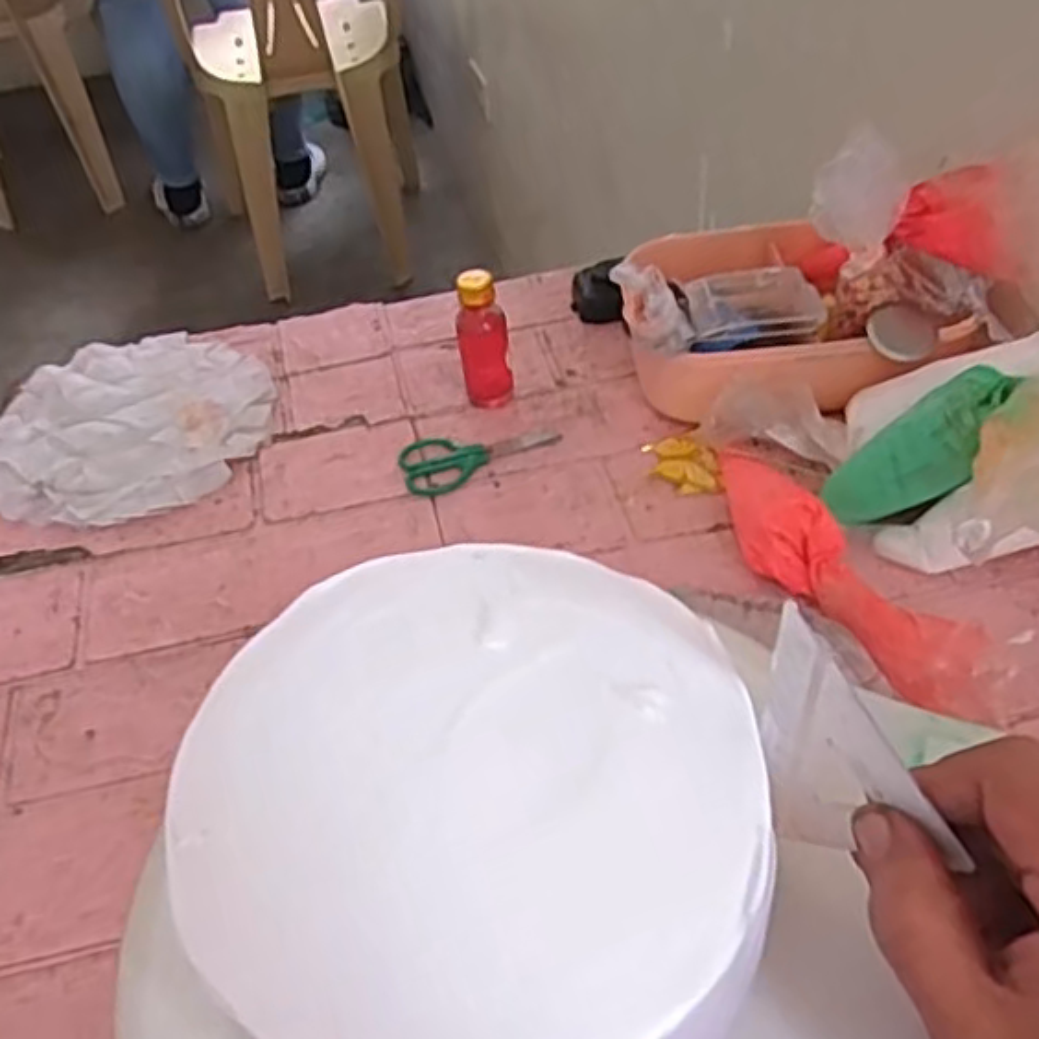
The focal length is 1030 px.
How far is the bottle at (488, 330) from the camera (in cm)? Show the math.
Edge pixels: (474, 269), (490, 407)
Real size ~ 8.7 cm
Size in pixels = sqrt((490 - 474)**2 + (407 - 269)**2) = 139 px
Depth = focal length * real size / size in pixels = 1030 * 8.7 / 139 = 64.5 cm
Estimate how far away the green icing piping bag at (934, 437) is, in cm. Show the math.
Edge pixels: (838, 520), (1023, 378)
Real size ~ 11.8 cm
Size in pixels = sqrt((1023 - 838)**2 + (520 - 378)**2) = 233 px
Depth = focal length * real size / size in pixels = 1030 * 11.8 / 233 = 52.2 cm
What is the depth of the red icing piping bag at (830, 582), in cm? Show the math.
Edge pixels: (723, 489), (998, 712)
Real size ~ 17.9 cm
Size in pixels = sqrt((998 - 723)**2 + (712 - 489)**2) = 354 px
Depth = focal length * real size / size in pixels = 1030 * 17.9 / 354 = 52.1 cm
